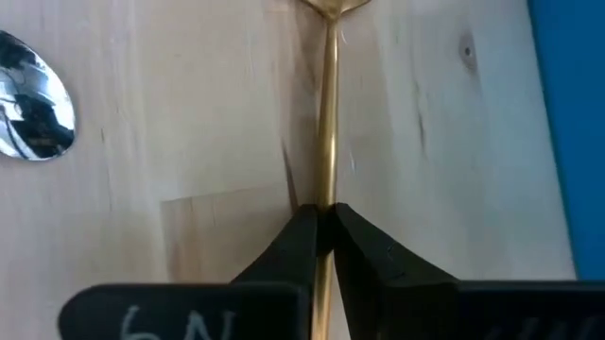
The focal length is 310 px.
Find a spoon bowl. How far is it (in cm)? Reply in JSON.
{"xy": [36, 108], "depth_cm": 8.1}
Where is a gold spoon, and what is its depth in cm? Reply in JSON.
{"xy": [326, 164], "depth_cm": 9.6}
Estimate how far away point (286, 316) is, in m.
0.034
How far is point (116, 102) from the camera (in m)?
0.087
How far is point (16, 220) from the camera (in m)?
0.080
